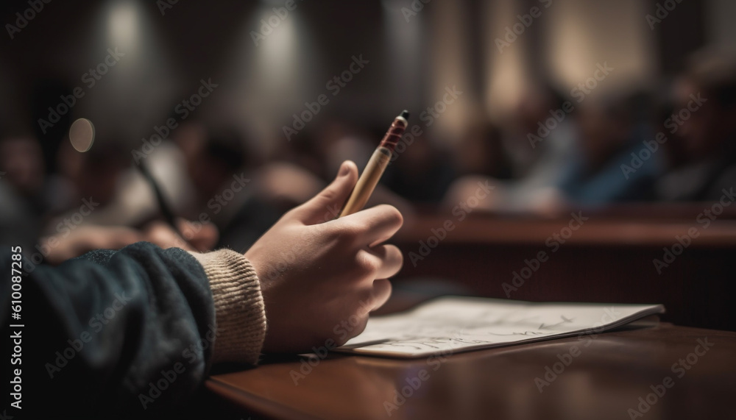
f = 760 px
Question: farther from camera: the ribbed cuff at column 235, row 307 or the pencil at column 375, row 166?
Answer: pencil

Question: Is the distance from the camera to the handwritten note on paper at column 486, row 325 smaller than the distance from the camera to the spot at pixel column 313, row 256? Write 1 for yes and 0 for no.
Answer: 0

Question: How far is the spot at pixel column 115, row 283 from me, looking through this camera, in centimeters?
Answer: 42.2

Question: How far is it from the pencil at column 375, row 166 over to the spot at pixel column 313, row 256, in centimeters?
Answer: 8.5

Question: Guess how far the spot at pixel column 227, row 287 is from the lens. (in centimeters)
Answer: 45.1

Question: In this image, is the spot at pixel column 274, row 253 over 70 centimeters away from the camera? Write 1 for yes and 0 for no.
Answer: 0

